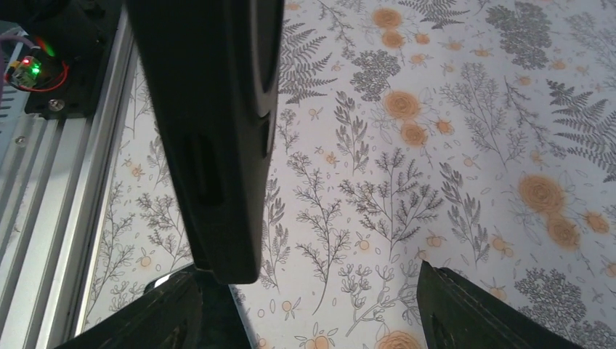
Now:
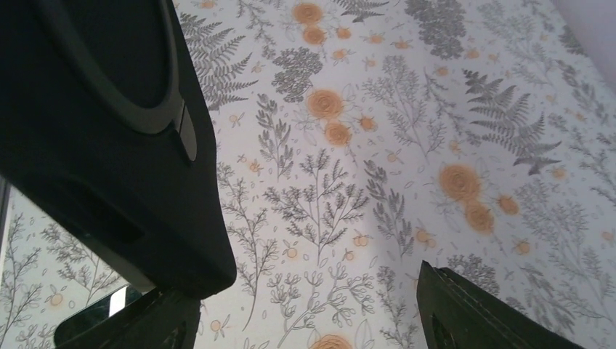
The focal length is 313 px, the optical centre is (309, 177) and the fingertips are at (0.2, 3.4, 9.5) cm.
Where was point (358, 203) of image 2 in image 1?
[432, 203]
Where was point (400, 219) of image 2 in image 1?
[476, 224]
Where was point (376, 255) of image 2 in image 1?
[450, 257]
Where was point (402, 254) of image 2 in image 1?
[477, 259]
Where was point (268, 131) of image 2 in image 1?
[345, 126]
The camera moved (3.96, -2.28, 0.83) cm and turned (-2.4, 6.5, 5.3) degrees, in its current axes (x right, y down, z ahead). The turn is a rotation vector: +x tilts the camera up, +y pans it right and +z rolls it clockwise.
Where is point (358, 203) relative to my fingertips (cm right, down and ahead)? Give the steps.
Match in image 1: (432, 203)
Lens distortion: small
Corrected for the turn = (432, 203) rotated by (2.4, -6.5, -5.3) degrees = (394, 180)
Shift in x = 394 − 358 = 36 px
Pixels from centre = 394 − 309 = 85 px
Depth = (focal length × move right − pixels from centre × move ahead) ÷ shift = (313 × 3.96 − 85 × 0.83) ÷ 36 = (1239.48 − 70.55) ÷ 36 = 1168.93 ÷ 36 = 32.5 cm
Right of the camera = (x − centre x) × depth ÷ focal length = (358 − 309) × 32.5 ÷ 313 = 5.1 cm
Down from the camera = (y − centre y) × depth ÷ focal length = (203 − 177) × 32.5 ÷ 313 = 2.7 cm
Offset = (right, down, depth) − fingertips = (5.1, 2.7, 32.5) − (0.2, 3.4, 9.5) = (4.9, -0.7, 23.0) cm
Between the fingers? no
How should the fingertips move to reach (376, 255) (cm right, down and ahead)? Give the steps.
Match in image 1: (450, 257)
Lens distortion: small
Corrected for the turn = (450, 257) rotated by (2.4, -6.5, -5.3) degrees = (414, 229)
Shift in x = 414 − 376 = 38 px
Pixels from centre = 414 − 309 = 105 px
Depth = (focal length × move right − pixels from centre × move ahead) ÷ shift = (313 × 3.96 − 105 × 0.83) ÷ 38 = (1239.48 − 87.15) ÷ 38 = 1152.33 ÷ 38 = 30.3 cm
Right of the camera = (x − centre x) × depth ÷ focal length = (376 − 309) × 30.3 ÷ 313 = 6.5 cm
Down from the camera = (y − centre y) × depth ÷ focal length = (255 − 177) × 30.3 ÷ 313 = 7.6 cm
Offset = (right, down, depth) − fingertips = (6.5, 7.6, 30.3) − (0.2, 3.4, 9.5) = (6.3, 4.2, 20.8) cm
Between the fingers? no
